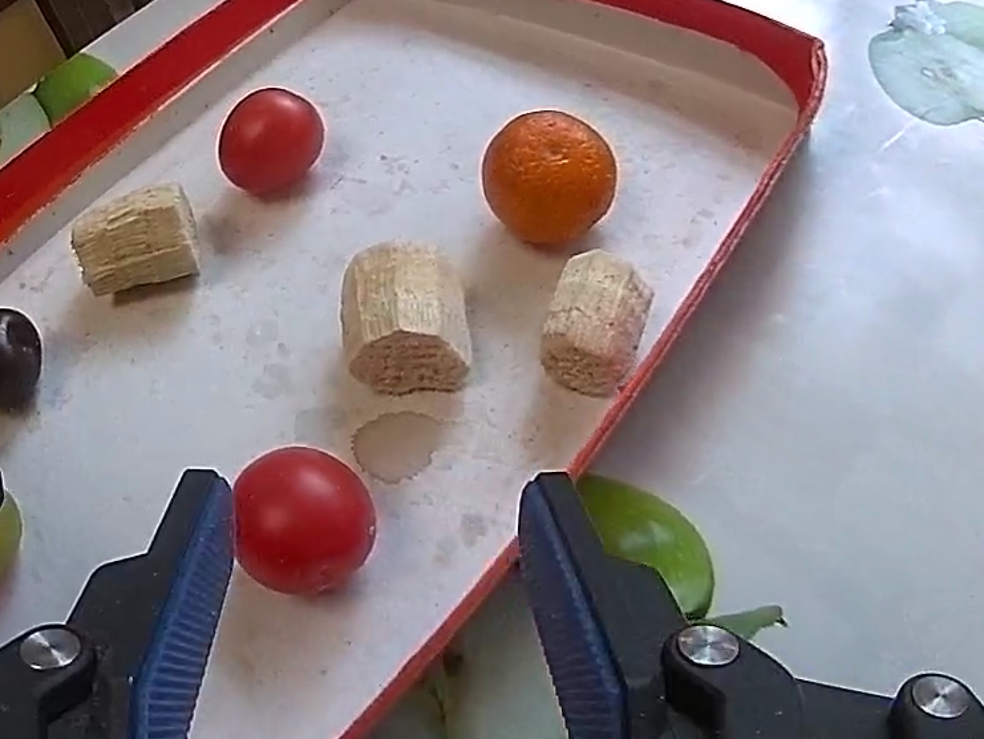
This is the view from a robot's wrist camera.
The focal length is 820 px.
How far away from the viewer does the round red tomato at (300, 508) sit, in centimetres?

16.3

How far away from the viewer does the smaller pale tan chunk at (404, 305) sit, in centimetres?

19.1

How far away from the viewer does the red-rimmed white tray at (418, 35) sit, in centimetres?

30.7

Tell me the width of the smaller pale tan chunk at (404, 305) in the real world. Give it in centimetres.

3.0

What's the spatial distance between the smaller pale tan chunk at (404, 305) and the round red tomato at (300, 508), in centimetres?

5.4

